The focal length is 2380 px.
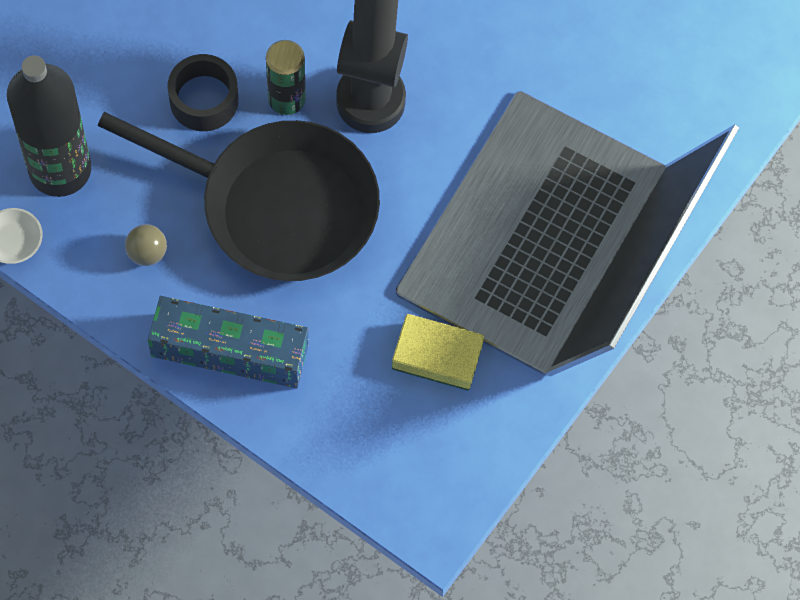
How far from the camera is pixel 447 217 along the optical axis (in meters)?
3.278

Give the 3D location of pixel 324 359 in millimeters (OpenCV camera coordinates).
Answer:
(-102, 80, 3210)

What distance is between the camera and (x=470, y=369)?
10.408 ft

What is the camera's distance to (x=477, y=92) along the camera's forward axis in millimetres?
3362

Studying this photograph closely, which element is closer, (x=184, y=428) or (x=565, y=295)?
(x=565, y=295)

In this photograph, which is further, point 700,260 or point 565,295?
point 700,260

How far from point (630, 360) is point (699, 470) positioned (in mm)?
215

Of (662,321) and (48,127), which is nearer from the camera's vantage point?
(48,127)

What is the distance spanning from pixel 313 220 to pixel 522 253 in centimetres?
29.1

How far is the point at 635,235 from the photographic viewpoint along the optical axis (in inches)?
126.82

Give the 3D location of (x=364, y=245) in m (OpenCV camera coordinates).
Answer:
(-0.048, -0.074, 3.224)

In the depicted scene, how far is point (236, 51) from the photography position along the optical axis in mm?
3375

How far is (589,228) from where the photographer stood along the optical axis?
3.277 meters

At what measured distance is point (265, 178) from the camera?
3.301 meters

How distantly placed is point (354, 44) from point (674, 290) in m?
0.999

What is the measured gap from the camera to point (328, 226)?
10.751 feet

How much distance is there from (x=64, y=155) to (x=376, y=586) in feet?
3.163
